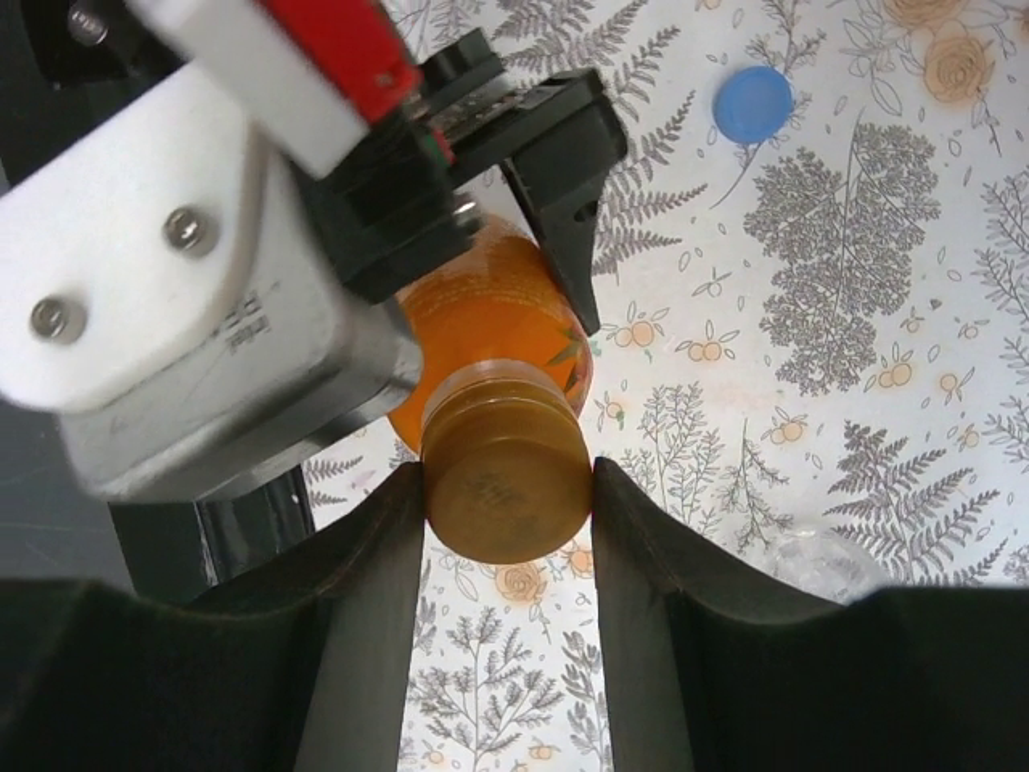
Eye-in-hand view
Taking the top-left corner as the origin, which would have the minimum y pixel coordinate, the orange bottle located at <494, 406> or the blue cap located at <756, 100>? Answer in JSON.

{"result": "the blue cap"}

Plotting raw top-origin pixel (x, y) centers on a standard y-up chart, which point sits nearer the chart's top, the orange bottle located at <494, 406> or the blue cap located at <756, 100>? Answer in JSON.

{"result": "the orange bottle"}

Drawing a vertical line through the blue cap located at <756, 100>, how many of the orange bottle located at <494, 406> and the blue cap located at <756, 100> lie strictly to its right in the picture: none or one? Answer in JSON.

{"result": "none"}

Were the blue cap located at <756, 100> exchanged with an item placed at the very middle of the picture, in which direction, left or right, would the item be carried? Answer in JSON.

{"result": "right"}

